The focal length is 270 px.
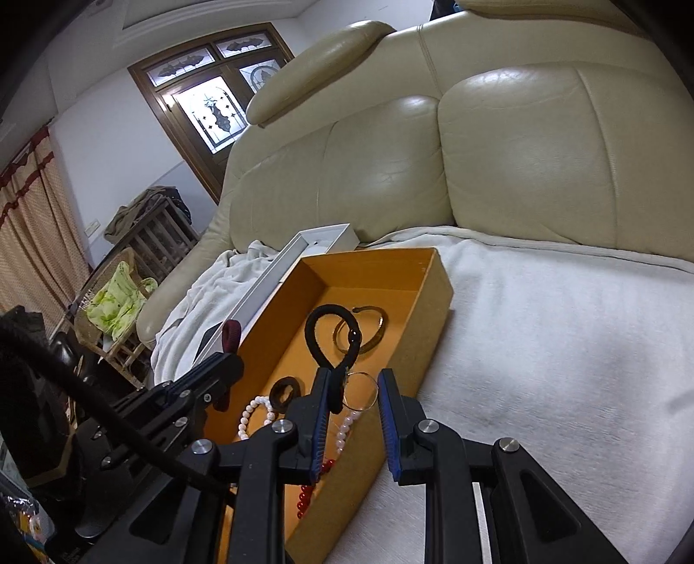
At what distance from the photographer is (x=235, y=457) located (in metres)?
0.066

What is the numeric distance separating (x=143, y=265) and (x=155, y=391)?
1927 mm

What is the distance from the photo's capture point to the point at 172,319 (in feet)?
2.041

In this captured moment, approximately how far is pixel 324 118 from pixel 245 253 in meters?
0.438

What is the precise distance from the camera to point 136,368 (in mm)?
1210

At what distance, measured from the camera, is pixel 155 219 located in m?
1.477

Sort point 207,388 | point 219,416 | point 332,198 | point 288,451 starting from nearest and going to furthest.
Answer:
point 288,451, point 207,388, point 219,416, point 332,198

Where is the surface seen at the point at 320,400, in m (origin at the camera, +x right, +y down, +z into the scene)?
(-0.011, 0.035, 0.094)

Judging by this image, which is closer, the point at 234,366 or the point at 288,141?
the point at 234,366

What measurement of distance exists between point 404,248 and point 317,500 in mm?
220

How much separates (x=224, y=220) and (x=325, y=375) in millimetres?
922

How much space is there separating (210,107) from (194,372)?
10.820 feet

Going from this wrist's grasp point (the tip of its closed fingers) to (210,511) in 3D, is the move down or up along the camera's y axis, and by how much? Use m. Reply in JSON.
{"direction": "down", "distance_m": 0.017}

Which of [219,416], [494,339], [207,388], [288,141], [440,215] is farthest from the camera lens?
[288,141]

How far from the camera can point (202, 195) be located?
7.414ft

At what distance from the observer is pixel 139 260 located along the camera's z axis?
1.423 metres

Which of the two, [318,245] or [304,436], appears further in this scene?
[318,245]

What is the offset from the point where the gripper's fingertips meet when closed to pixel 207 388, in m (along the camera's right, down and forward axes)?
(-0.083, 0.010, 0.002)

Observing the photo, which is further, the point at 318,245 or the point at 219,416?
the point at 318,245

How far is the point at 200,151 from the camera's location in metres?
2.117

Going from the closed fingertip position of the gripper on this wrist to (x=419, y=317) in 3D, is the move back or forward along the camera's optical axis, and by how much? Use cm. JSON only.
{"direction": "forward", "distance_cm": 7.2}

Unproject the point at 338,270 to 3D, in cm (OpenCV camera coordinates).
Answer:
(-1.7, -4.5, 33.4)

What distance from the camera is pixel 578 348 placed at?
0.160 m

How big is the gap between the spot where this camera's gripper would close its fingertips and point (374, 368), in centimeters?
12.3

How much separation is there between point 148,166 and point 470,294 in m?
2.835

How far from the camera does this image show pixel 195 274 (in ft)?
2.505

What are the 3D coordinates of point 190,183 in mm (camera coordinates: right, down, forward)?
(-1621, -1233, 2123)
